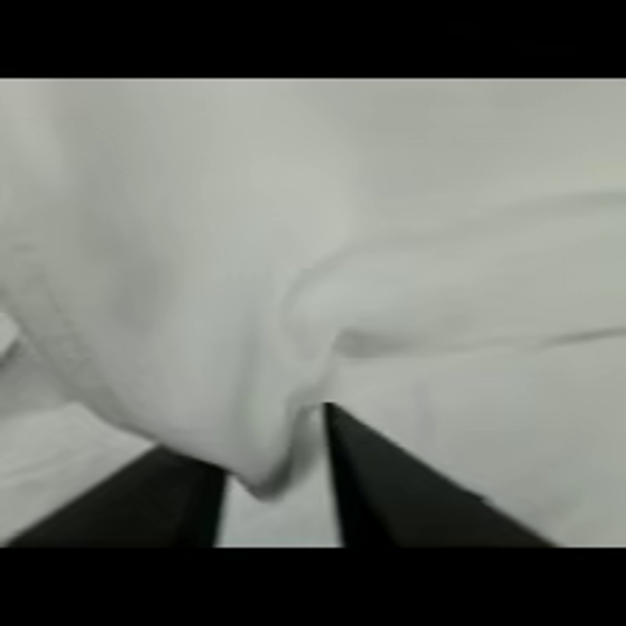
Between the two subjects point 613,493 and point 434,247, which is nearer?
point 434,247

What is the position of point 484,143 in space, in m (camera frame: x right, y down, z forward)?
(0.056, -0.052, 0.194)

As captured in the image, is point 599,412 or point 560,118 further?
point 599,412

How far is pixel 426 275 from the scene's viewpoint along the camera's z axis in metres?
0.21

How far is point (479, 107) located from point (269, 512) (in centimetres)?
15.5

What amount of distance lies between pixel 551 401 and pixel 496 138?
0.11 meters

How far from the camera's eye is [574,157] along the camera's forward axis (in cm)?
20.4

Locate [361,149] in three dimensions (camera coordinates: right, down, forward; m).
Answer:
(0.019, -0.048, 0.187)

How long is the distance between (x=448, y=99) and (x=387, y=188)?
29 millimetres

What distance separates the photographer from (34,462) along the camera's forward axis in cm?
21.1

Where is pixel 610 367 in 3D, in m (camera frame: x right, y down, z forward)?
(0.122, 0.017, 0.256)

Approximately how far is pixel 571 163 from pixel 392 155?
0.06 metres

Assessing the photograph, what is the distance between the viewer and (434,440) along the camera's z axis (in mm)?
251

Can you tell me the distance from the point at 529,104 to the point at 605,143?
0.103 feet

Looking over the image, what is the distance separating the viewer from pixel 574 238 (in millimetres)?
220

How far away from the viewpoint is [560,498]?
0.29 metres

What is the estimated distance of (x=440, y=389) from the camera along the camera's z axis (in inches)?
9.41

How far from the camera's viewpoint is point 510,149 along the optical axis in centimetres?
19.7

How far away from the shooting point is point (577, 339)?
244 millimetres

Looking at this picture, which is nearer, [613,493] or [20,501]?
[20,501]

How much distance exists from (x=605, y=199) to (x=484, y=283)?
4.6 centimetres
